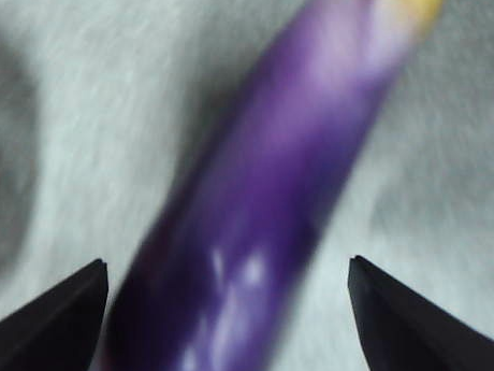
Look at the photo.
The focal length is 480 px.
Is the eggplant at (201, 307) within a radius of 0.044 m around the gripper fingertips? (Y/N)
Y
